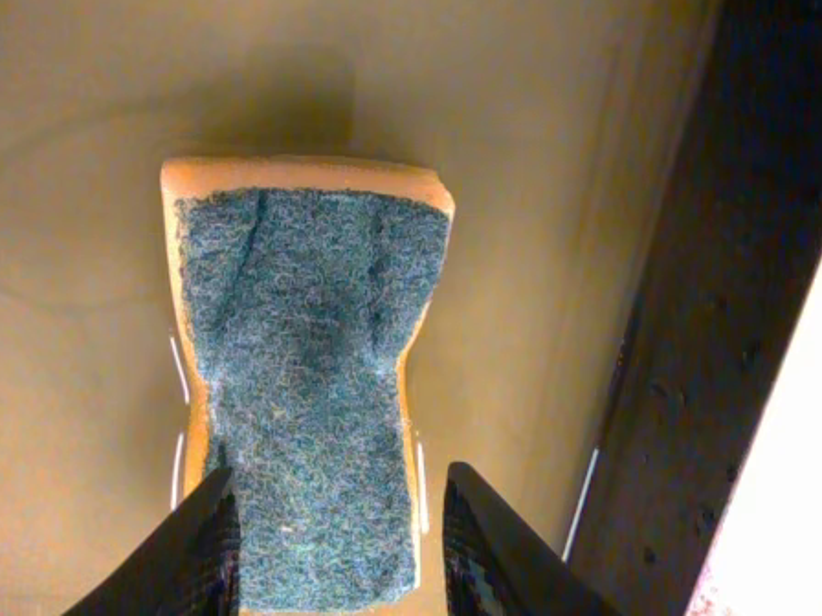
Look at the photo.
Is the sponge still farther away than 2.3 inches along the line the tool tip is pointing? no
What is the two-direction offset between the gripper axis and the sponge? left: 0.2 inches, up: 1.3 inches
